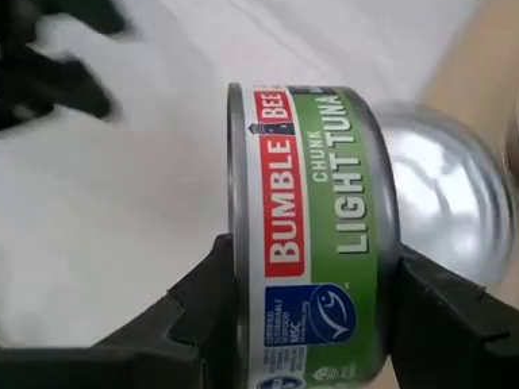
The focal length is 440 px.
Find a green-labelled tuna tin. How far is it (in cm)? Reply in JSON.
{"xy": [312, 188], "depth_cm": 9.1}
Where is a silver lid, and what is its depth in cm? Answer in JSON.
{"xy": [454, 195], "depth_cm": 16.2}
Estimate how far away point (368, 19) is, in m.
0.427
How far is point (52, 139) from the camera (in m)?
0.506
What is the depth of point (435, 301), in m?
0.073
